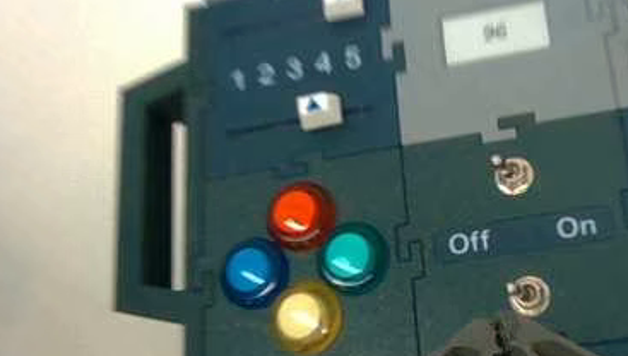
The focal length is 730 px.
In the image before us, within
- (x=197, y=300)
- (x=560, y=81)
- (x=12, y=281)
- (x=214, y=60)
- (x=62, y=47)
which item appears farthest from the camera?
(x=62, y=47)

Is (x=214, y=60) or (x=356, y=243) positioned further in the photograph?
(x=214, y=60)

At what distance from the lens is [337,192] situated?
337mm

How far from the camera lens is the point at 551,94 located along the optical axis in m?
0.313

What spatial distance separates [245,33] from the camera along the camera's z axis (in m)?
0.383

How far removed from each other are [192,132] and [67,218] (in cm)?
16.1

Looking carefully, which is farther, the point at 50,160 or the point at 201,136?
the point at 50,160

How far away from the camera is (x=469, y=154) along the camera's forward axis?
31.9cm

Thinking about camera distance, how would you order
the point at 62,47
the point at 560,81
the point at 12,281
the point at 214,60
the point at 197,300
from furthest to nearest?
the point at 62,47, the point at 12,281, the point at 214,60, the point at 197,300, the point at 560,81

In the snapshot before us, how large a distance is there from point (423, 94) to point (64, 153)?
0.276 meters

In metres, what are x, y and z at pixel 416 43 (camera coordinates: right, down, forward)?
(0.050, -0.064, 0.347)

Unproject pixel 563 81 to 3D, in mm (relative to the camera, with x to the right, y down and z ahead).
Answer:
(111, -44, 313)

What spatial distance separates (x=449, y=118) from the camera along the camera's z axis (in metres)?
0.328

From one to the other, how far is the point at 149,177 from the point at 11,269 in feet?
0.555

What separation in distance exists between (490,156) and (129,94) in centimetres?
19.1

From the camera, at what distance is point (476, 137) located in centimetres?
32.1

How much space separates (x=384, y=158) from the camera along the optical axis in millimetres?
334

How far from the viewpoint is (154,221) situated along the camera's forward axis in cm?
38.0

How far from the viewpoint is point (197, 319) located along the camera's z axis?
0.345 meters

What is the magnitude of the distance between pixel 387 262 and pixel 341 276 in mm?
21

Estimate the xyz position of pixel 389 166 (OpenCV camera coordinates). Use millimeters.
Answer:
(35, -5, 332)

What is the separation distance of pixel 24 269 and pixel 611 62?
380mm

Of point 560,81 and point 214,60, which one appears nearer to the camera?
point 560,81
